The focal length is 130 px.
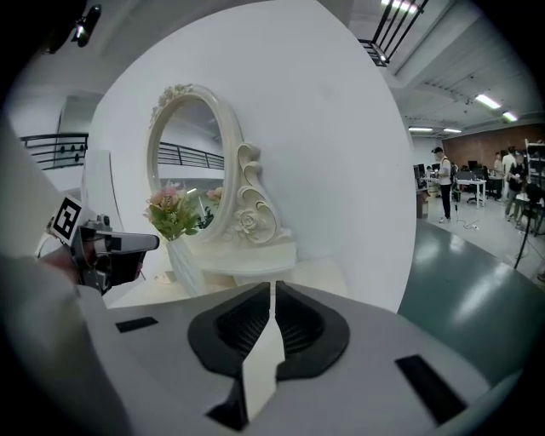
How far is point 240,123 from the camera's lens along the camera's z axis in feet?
1.189

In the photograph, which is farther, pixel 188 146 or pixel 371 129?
pixel 188 146

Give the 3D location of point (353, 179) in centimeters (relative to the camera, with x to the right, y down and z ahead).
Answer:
(24.2, -11.8, 34.1)

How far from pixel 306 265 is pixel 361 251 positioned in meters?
0.195

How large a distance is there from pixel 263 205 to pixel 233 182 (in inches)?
4.57

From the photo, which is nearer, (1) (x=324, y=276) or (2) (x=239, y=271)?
(2) (x=239, y=271)

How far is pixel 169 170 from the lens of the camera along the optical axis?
0.501 metres

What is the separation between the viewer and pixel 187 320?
44mm

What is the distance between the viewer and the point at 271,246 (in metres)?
0.414

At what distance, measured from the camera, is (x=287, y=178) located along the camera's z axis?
14.99 inches

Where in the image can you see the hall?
[443,183]

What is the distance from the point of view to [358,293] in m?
0.414

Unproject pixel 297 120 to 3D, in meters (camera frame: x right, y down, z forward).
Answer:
(0.074, -0.296, 0.331)

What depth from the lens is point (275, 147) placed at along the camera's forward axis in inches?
14.37

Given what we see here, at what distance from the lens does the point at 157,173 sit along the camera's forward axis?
1.658ft

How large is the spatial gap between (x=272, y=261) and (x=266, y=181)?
0.788 feet

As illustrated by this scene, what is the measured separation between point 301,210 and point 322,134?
24.2 cm
